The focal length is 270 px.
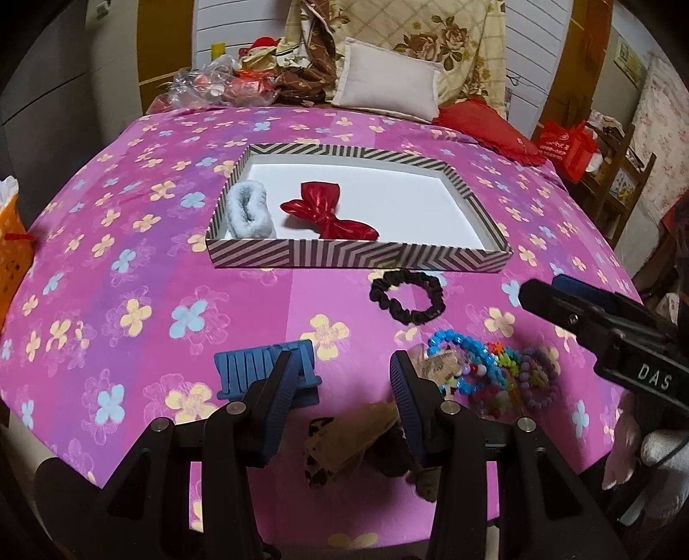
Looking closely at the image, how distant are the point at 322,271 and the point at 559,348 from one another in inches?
11.35

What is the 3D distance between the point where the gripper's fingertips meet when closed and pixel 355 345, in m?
0.081

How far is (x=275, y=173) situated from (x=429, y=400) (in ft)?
1.200

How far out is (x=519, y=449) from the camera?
53mm

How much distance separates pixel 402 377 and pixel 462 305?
182 millimetres

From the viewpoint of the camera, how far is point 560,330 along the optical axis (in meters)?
0.248

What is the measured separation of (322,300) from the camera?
234mm

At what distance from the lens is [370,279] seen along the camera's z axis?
0.839 feet

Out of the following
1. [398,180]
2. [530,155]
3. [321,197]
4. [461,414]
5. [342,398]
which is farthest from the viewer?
[530,155]

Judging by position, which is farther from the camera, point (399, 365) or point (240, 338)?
point (240, 338)

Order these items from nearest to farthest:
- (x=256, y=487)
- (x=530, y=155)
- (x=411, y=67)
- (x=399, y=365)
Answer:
(x=399, y=365)
(x=256, y=487)
(x=530, y=155)
(x=411, y=67)

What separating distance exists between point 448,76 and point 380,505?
51.58 inches

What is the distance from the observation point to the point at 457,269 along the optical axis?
0.899 feet

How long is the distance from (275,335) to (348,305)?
6.9 centimetres

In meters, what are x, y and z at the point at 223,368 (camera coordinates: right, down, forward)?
(-0.071, 0.046, 0.139)

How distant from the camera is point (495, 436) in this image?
64 millimetres

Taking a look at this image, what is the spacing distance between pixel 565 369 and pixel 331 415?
264 millimetres

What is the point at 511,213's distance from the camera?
0.402 meters

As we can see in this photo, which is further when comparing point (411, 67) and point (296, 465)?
point (411, 67)

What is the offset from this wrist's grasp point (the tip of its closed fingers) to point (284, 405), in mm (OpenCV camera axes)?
(-22, 8, -40)

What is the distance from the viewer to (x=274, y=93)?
2.385 ft

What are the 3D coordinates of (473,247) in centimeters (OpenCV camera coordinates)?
(16.7, -5.5, 31.2)

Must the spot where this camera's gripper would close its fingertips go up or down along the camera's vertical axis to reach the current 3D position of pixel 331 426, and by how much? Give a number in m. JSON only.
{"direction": "down", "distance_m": 0.044}

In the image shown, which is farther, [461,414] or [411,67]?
[411,67]

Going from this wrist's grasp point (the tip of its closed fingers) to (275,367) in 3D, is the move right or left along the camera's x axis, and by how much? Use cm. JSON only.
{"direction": "left", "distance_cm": 2.8}

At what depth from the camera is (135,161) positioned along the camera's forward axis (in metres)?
0.379

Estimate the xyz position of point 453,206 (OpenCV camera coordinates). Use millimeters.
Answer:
(165, -125, 365)
